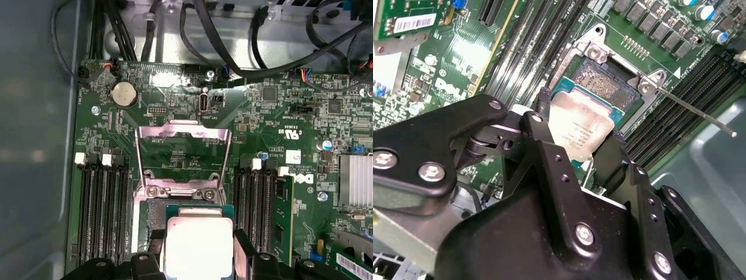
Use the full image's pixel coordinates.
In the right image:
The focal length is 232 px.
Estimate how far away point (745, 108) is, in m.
0.173
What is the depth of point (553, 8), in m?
0.149
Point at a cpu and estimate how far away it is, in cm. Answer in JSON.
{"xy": [582, 130], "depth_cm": 14.7}
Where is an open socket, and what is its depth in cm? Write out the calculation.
Location: (605, 78)
Edge pixels: (578, 68), (634, 104)
Size in pixels = √((634 − 578)² + (104 − 68)²) = 67 px
Real size ≈ 5.3 cm
Depth = focal length × real size ÷ size in pixels = 232 × 5.3 ÷ 67 = 18.4 cm
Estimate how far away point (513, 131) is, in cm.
10.3
